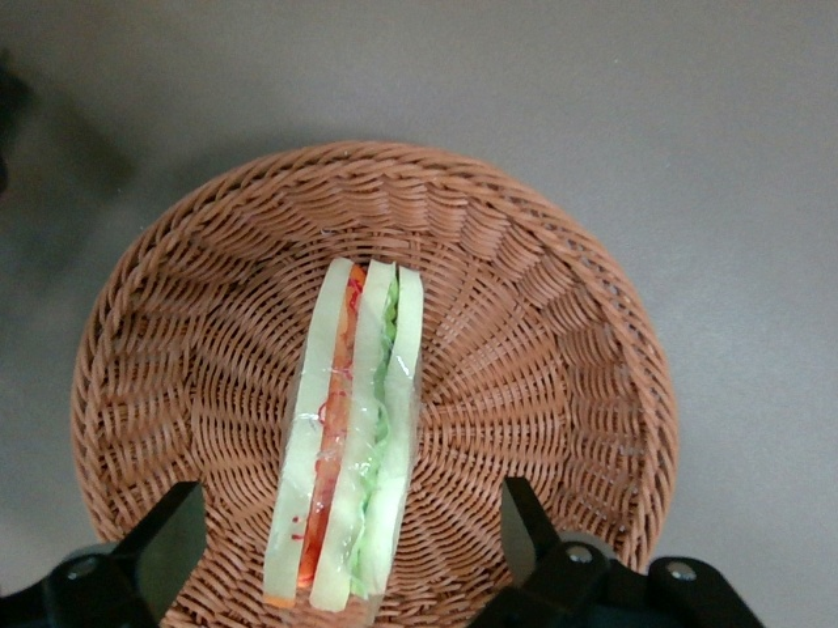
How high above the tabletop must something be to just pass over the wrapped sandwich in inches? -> Measured up from the tabletop, the highest point of the wrapped sandwich is at 5.2 inches.
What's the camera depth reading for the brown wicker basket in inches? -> The brown wicker basket has a depth from the camera of 10.8 inches.
